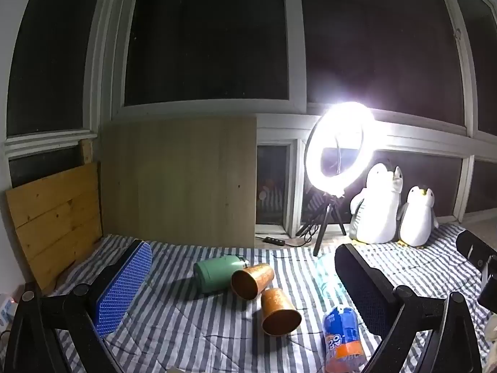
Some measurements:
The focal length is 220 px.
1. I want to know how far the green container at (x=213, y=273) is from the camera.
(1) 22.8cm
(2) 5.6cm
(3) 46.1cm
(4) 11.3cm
(3)
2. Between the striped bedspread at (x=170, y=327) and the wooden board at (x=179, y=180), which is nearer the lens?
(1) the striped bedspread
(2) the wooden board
(1)
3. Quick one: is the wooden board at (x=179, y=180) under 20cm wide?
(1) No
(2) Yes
(1)
